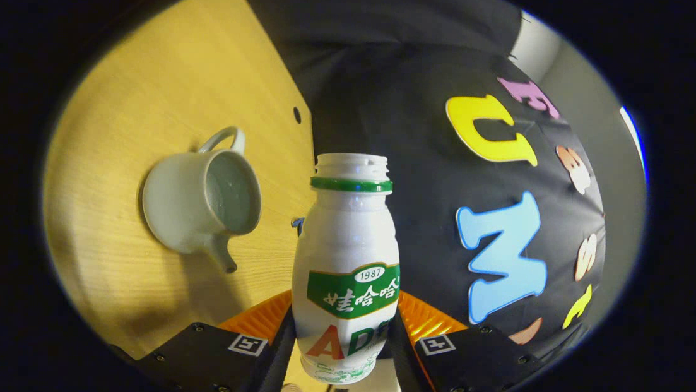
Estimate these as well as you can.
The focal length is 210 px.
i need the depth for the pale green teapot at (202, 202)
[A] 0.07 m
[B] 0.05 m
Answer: A
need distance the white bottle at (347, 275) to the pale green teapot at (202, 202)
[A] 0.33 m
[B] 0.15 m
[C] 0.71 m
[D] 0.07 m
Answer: D
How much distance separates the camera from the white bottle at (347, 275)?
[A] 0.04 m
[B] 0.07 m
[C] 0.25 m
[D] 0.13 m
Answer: B
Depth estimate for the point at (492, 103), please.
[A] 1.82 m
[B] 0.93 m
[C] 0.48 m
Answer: C
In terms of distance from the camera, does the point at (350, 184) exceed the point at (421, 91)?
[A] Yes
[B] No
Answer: B
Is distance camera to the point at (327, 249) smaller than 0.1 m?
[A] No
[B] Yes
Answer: B
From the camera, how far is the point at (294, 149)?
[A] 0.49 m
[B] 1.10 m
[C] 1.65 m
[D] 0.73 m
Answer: A
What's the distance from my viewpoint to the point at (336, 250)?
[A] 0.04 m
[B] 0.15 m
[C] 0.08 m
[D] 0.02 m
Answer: C
